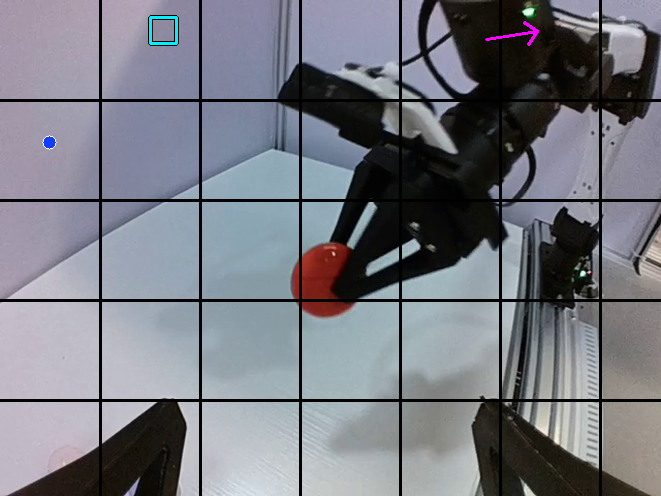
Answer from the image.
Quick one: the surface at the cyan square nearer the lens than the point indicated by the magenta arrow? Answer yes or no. no
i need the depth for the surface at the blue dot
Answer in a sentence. In this image, the depth of the surface at the blue dot is roughly 16.6 inches.
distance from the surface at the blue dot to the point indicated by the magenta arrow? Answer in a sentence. Going straight from the surface at the blue dot to the point indicated by the magenta arrow covers 24.5 inches.
